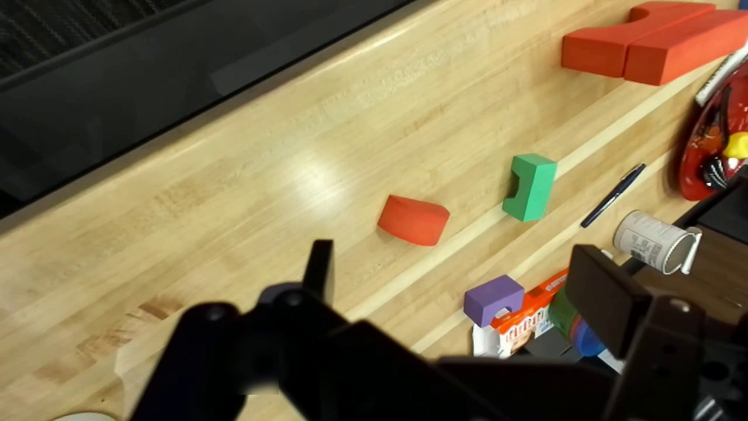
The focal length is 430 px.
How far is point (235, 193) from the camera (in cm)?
36.7
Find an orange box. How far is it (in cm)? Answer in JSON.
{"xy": [534, 298], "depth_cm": 66.6}
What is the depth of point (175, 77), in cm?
118.6
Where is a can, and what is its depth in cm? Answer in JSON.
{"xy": [645, 237], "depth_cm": 70.7}
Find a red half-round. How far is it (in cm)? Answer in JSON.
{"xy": [414, 220], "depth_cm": 43.6}
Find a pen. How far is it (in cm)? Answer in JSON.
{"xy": [614, 196], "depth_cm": 67.7}
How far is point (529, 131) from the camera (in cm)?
51.9
